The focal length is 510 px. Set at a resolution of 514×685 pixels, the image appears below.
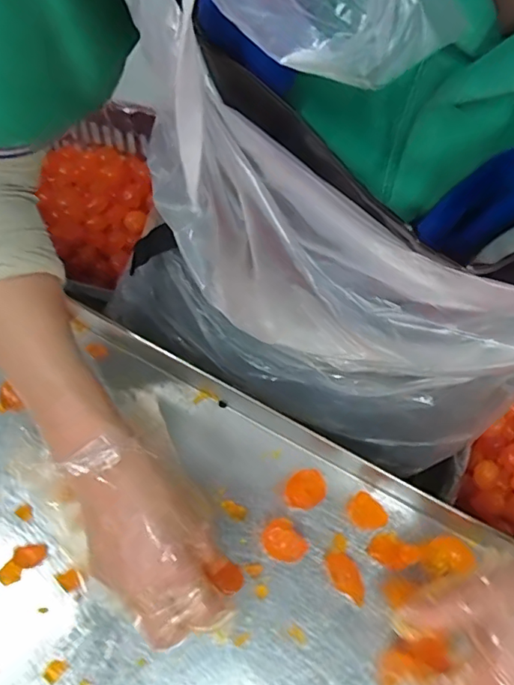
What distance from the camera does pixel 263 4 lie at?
0.131 metres

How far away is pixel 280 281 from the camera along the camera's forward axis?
0.697 ft

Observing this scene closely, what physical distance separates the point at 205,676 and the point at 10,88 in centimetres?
36.5

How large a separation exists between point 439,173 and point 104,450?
225 mm

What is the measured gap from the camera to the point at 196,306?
0.382m

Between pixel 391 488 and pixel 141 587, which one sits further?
pixel 391 488

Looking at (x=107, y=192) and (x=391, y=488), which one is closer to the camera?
(x=391, y=488)

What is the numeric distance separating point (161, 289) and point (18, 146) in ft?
0.572

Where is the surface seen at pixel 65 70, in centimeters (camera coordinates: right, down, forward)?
(-9.1, -12.9, 24.4)

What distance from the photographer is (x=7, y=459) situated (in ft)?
1.246

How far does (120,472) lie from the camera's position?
29.3 cm

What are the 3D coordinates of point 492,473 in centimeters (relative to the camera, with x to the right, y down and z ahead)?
(25.7, 14.2, 55.9)

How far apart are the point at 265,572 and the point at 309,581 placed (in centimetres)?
3.2

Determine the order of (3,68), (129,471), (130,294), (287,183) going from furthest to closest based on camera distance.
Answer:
1. (130,294)
2. (129,471)
3. (3,68)
4. (287,183)

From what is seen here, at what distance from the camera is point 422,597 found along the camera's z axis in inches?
12.58

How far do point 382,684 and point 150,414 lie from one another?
0.777 ft

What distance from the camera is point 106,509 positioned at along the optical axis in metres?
0.294

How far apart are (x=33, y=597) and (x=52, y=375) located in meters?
0.160

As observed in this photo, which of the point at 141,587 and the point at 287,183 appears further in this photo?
the point at 141,587

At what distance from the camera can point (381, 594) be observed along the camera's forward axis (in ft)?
1.198

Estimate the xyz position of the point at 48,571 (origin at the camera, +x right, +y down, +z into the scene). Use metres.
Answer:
(-0.142, 0.156, 0.349)

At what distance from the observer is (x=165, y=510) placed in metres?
0.294

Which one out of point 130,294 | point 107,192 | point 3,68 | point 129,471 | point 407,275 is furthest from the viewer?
point 107,192
